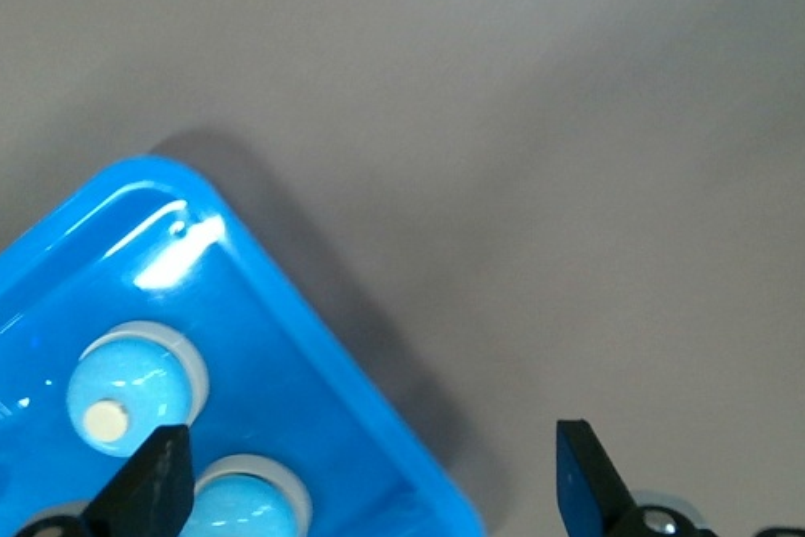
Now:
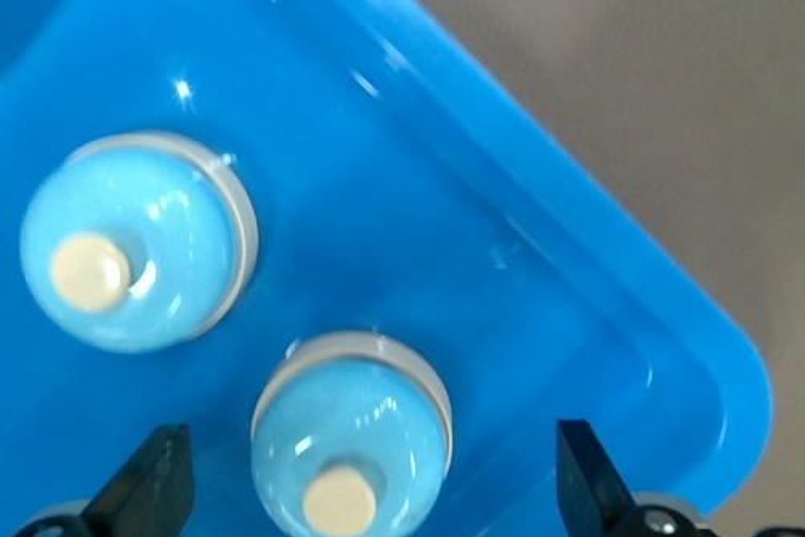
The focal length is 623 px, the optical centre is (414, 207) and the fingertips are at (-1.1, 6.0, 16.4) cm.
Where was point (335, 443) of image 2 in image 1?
[228, 529]
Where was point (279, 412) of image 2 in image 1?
[203, 500]
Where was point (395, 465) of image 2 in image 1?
out of view
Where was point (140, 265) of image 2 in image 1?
[134, 417]
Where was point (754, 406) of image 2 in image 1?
out of view
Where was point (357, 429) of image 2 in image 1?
[242, 522]
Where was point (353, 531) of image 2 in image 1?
out of view
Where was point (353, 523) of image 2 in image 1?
out of view
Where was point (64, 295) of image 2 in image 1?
[91, 432]
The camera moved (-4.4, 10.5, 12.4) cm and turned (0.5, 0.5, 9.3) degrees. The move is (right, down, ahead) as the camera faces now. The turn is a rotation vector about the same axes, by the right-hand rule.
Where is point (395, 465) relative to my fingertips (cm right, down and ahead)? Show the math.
Same point in image 1: out of view, so can't triangulate
Estimated depth ≈ 16.9 cm
Right of the camera = (x - centre x) · depth / focal length = (395 - 414) · 16.9 / 623 = -0.5 cm
Down from the camera = (y - centre y) · depth / focal length = (465 - 207) · 16.9 / 623 = 7.0 cm
From the fingertips = (right, down, depth) - fingertips = (-0.5, 7.0, 16.9) - (-1.1, 6.0, 16.4) = (0.6, 1.0, 0.5) cm
Would the fingertips close on that exact spot? maybe
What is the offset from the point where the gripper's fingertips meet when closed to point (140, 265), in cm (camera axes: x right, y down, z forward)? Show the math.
Same point in image 1: (134, 417)
Lens distortion: small
With the camera's turn undone = (134, 417) rotated by (-0.5, -0.5, -9.3) degrees = (165, 467)
Disparity in y = 467 - 265 = 202 px
Pixels from centre = 467 - 207 = 260 px
Depth = (focal length · move down - pixels from centre · move ahead) / disparity = (623 · 10.5 - 260 · 12.4) / 202 = (6541.5 - 3224) / 202 = 3317.5 / 202 = 16.4 cm
Right of the camera = (x - centre x) · depth / focal length = (140 - 414) · 16.4 / 623 = -7.2 cm
Down from the camera = (y - centre y) · depth / focal length = (265 - 207) · 16.4 / 623 = 1.5 cm
From the fingertips = (right, down, depth) - fingertips = (-7.2, 1.5, 16.4) - (-1.1, 6.0, 16.4) = (-6.1, -4.5, 0.0) cm
Would the fingertips close on that exact spot? no
